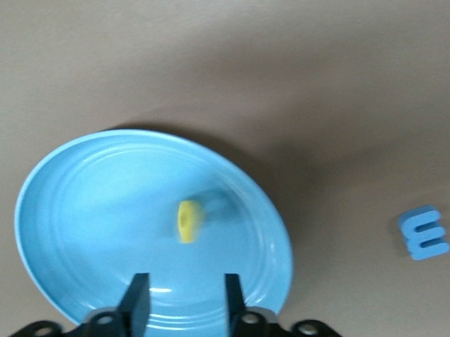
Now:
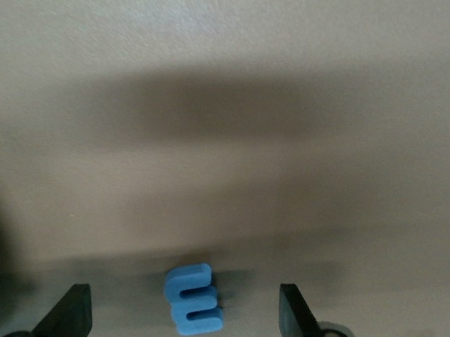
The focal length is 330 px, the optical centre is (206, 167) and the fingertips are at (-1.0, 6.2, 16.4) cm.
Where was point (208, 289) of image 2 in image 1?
[436, 223]
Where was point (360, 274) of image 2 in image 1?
out of view
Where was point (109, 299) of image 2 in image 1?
[360, 242]
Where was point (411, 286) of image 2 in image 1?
out of view
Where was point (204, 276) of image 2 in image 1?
[431, 214]
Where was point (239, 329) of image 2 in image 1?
out of view
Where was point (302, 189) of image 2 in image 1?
out of view
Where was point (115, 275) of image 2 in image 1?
[364, 223]
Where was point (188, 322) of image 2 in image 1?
[421, 249]
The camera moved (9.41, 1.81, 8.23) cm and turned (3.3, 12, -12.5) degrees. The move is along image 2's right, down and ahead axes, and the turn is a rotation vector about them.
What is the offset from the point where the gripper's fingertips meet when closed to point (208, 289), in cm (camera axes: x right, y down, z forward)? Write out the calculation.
In image 1: (436, 223)
Lens distortion: small
Without the rotation = (436, 223) rotated by (-3.3, -12, 12.5) degrees = (331, 273)
Parallax in x = 331 - 208 = 123 px
Pixels from centre = 331 - 206 = 125 px
Depth = (focal length * move right - pixels from centre * move ahead) / parallax = (330 * 9.41 - 125 * 8.23) / 123 = (3105.3 - 1028.75) / 123 = 2076.55 / 123 = 16.9 cm
Right of the camera = (x - centre x) * depth / focal length = (208 - 206) * 16.9 / 330 = 0.1 cm
Down from the camera = (y - centre y) * depth / focal length = (289 - 167) * 16.9 / 330 = 6.2 cm
From the fingertips = (right, down, depth) - fingertips = (0.1, 6.2, 16.9) - (-1.0, 6.2, 16.4) = (1.1, 0.0, 0.5) cm
Would closing now pinch that exact spot? yes
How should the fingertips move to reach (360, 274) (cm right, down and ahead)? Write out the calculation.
In image 1: out of view, so can't triangulate
Depth by eye ~ 16.0 cm
Right of the camera = (x - centre x) * depth / focal length = (360 - 206) * 16.0 / 330 = 7.5 cm
Down from the camera = (y - centre y) * depth / focal length = (274 - 167) * 16.0 / 330 = 5.2 cm
From the fingertips = (right, down, depth) - fingertips = (7.5, 5.2, 16.0) - (-1.0, 6.2, 16.4) = (8.5, -1.0, -0.4) cm
Would closing now pinch that exact spot? no
